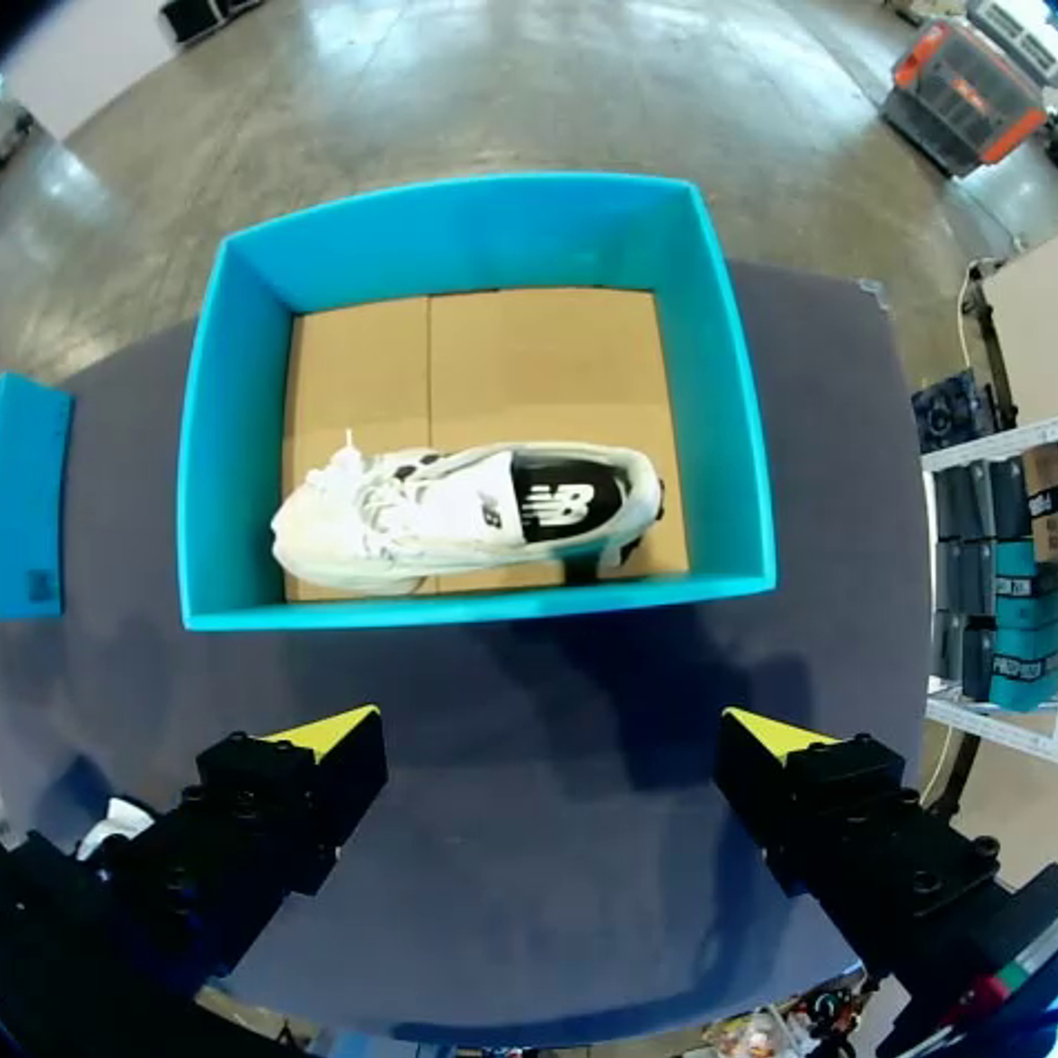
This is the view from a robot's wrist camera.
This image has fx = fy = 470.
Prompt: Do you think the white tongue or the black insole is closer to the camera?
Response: white tongue

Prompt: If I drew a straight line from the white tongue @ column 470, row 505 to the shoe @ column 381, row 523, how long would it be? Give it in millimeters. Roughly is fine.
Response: 64

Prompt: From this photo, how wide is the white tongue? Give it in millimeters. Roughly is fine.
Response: 44

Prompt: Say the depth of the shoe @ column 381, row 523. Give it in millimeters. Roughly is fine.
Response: 287

